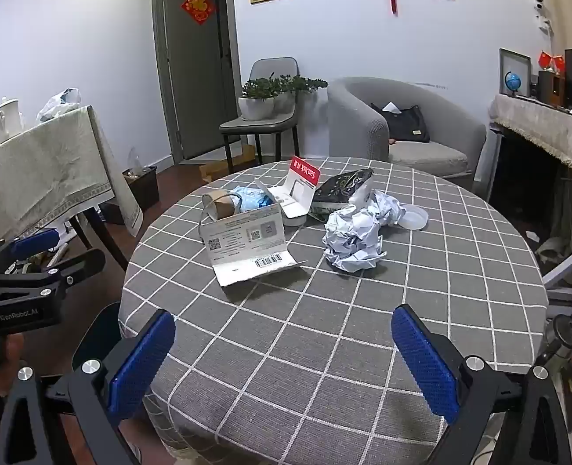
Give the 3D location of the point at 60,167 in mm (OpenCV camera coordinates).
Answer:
(-599, -171, 514)

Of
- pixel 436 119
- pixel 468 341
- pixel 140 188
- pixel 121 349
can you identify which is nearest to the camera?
pixel 121 349

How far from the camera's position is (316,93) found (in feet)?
5.22

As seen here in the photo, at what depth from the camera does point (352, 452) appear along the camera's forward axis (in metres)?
0.11

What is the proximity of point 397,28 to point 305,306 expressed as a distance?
171.8 centimetres

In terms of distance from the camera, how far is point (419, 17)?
106.0cm

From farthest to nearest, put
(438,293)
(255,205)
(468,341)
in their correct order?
(255,205) > (438,293) > (468,341)

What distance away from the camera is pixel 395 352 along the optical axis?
0.16 meters

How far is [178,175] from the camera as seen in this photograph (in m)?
2.12

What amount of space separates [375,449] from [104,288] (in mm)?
1225

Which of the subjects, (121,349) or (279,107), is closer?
(121,349)

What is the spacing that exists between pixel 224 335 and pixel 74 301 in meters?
1.16

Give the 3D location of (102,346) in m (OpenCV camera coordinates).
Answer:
(-0.430, 0.271, 0.484)

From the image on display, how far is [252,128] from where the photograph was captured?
1.40m

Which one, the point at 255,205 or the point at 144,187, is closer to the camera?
the point at 255,205

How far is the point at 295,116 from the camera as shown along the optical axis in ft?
5.08

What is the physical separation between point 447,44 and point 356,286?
1700 mm

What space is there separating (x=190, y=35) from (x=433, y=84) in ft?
7.19

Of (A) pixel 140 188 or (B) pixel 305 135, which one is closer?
(A) pixel 140 188

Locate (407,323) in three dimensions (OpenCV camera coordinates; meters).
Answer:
(0.048, 0.036, 0.094)

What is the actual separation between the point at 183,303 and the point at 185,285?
0.02m

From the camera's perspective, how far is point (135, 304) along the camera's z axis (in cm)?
20.9

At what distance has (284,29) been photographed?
142.1 cm
